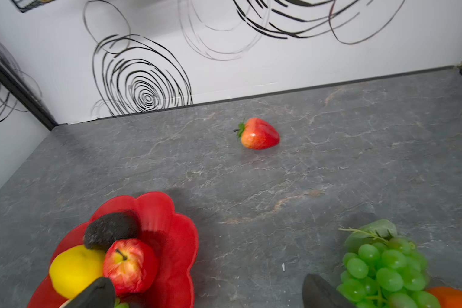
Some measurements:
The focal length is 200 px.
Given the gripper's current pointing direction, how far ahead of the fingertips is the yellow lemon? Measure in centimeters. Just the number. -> 13.6
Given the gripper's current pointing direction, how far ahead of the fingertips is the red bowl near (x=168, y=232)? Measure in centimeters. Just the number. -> 19.3
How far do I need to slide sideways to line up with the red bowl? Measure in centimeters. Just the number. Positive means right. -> -6.0
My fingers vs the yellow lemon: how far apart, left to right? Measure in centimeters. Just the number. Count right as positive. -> -18.1
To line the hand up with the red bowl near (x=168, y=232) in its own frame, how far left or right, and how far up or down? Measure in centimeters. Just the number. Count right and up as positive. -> [-6.0, -14.7]
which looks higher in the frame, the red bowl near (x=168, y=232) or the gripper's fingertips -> the red bowl near (x=168, y=232)
